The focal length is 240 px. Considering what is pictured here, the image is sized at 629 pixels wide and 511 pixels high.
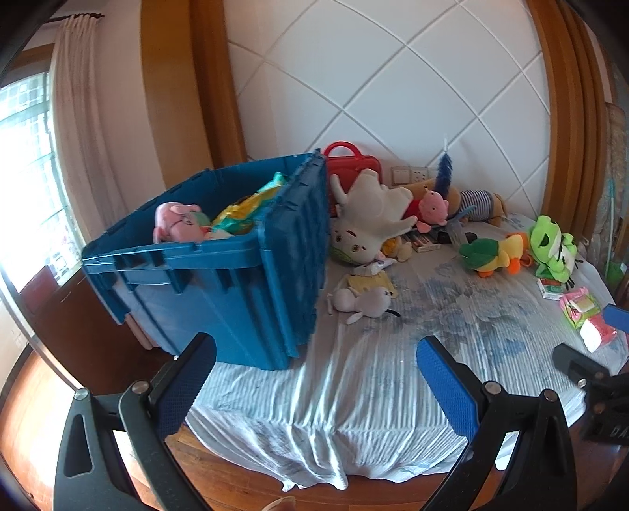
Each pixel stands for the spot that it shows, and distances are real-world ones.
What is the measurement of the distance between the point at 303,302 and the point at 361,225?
0.342 meters

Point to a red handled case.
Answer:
[348,163]

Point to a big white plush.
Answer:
[374, 212]

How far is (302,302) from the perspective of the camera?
0.328m

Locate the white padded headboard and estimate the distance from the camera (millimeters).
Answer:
(393, 78), 751 millimeters

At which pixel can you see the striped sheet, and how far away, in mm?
(353, 393), 361 mm

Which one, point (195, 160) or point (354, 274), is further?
point (195, 160)

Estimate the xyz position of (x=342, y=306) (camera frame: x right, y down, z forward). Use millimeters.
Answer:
(60, 111, 515)

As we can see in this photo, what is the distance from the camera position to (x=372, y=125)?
0.881 m

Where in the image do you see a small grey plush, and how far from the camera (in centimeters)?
(363, 303), 50.5 centimeters

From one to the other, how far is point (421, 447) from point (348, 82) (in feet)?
3.837

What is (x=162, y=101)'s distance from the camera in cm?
74.2

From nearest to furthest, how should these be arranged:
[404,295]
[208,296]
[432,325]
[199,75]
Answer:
[208,296], [432,325], [404,295], [199,75]

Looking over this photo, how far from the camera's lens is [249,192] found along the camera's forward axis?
78.9cm

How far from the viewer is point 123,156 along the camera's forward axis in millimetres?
1062

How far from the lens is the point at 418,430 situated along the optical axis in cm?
28.4

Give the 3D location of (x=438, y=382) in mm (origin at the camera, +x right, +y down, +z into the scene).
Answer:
(54, 55, 85)

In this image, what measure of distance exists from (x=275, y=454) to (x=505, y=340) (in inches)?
22.83

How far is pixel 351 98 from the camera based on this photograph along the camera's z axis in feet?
2.723

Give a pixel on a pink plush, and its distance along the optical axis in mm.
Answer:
(176,221), 374 mm

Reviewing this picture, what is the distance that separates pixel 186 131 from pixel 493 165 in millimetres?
1367

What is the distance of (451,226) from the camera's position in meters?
0.676

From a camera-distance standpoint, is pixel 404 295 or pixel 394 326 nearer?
pixel 394 326
